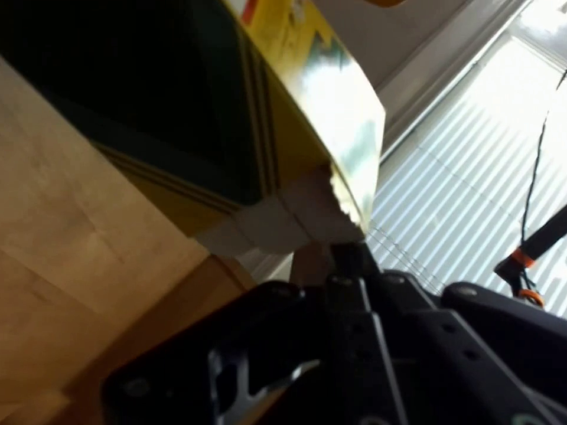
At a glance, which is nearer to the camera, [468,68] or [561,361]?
[561,361]

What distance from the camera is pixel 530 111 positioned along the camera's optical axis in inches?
37.51

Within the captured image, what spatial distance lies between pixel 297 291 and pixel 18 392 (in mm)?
397

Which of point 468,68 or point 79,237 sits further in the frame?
point 468,68

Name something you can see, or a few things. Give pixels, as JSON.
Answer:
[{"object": "dark panel", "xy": [147, 95]}]

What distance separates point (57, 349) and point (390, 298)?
15.00 inches

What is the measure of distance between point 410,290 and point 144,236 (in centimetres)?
30.1

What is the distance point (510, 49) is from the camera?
0.978 metres

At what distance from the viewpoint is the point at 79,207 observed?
0.267m

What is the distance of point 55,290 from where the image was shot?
1.035ft

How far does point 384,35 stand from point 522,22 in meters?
0.324

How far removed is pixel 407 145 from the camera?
87.9 cm

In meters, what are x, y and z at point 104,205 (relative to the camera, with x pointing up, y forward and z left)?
(0.005, 0.288, 0.122)

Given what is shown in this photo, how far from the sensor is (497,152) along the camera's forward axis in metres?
0.917

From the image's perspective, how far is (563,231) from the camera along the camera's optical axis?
0.589m

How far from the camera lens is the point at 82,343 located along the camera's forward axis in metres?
0.443

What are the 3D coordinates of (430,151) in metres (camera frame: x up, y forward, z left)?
(0.125, 0.899, -0.299)

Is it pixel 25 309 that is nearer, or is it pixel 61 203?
pixel 61 203
